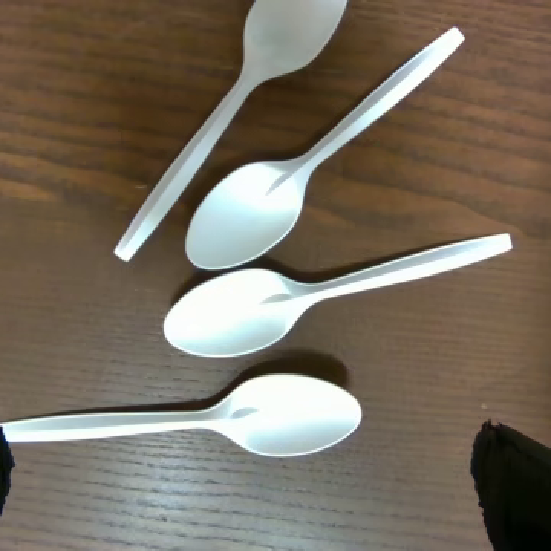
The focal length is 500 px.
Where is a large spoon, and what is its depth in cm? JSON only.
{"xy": [285, 415], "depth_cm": 22.5}
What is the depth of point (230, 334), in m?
0.223
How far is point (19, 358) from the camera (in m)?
0.230
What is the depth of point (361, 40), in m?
0.234
